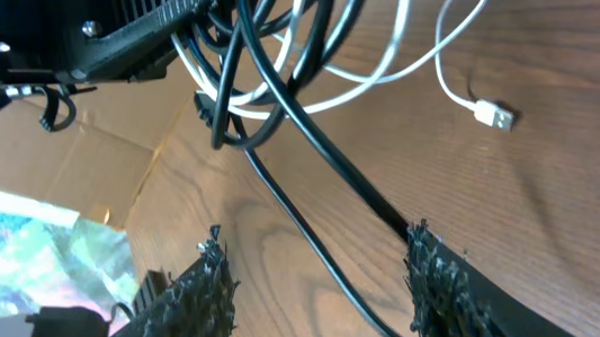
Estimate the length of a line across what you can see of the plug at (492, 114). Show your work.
True size: about 2.8 cm
Edge pixels: (474, 108), (512, 121)
Apparent size = sqrt((512 - 474)^2 + (121 - 108)^2) = 40 px
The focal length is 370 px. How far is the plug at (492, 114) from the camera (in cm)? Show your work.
Depth = focal length * true size / apparent size = 370 * 2.8 / 40 = 25.9 cm
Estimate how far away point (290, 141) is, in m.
0.458
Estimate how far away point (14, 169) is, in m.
0.769
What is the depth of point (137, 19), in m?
0.156
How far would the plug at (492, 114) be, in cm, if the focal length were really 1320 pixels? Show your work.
Depth = focal length * true size / apparent size = 1320 * 2.8 / 40 = 92.4 cm
